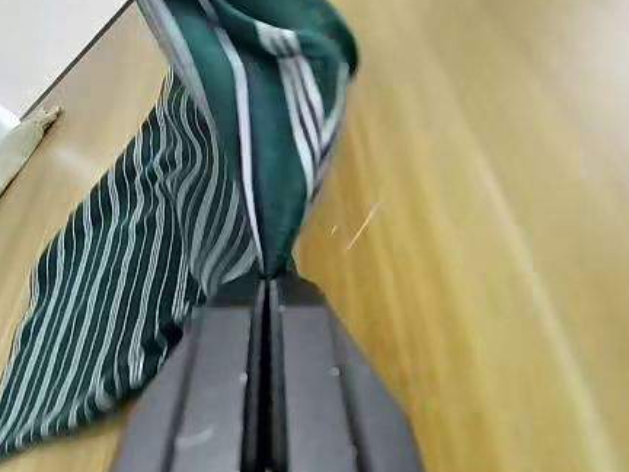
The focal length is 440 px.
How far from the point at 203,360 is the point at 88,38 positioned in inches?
37.94

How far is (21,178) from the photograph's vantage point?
2.094 feet

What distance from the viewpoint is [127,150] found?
1.185 ft

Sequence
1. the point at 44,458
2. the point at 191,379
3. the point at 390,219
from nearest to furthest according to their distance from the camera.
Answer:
the point at 191,379
the point at 390,219
the point at 44,458

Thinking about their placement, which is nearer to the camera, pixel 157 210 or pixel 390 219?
pixel 390 219

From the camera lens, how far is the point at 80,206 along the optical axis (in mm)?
374

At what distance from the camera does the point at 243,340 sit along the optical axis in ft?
0.23

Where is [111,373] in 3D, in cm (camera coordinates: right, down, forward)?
(-10.6, 7.2, 22.0)

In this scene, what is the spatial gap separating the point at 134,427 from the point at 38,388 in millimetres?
280

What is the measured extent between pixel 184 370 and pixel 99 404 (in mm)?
189

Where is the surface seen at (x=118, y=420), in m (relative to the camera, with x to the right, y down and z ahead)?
(-0.100, 0.094, 0.215)

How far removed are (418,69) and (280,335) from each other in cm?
19.5

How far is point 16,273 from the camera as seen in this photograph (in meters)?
0.44

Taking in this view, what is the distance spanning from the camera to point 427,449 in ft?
0.47

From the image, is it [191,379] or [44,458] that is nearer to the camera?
[191,379]

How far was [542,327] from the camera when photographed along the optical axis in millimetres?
144

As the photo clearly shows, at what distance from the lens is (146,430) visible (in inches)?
2.27

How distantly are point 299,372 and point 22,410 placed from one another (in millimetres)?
302

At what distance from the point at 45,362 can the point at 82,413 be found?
0.09m

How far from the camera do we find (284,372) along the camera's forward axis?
0.07 m

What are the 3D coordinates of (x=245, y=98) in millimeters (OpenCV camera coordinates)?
(-17, -34, 108)

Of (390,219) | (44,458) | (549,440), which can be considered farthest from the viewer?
(44,458)
